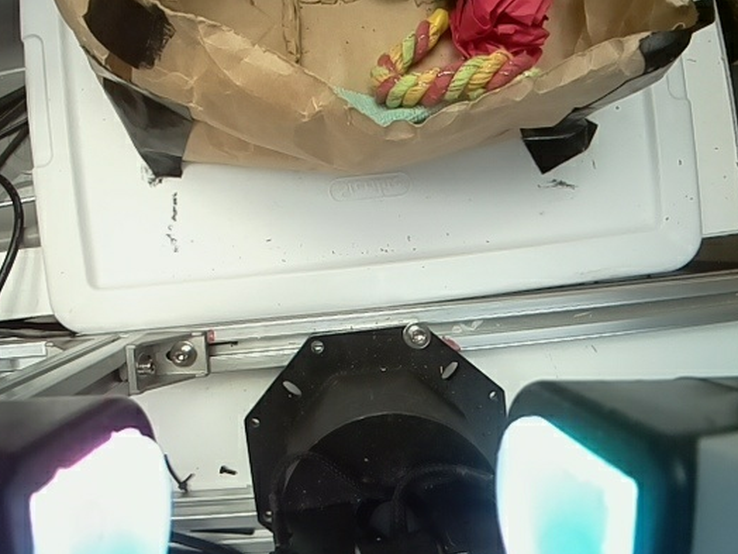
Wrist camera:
the point at x=571, y=162 or the point at x=245, y=59 nearer to camera
=> the point at x=245, y=59
What's the distance from my viewpoint to the point at x=317, y=178?
=> 292 millimeters
In this picture, how far from the camera is the point at x=540, y=148?
=> 288 millimeters
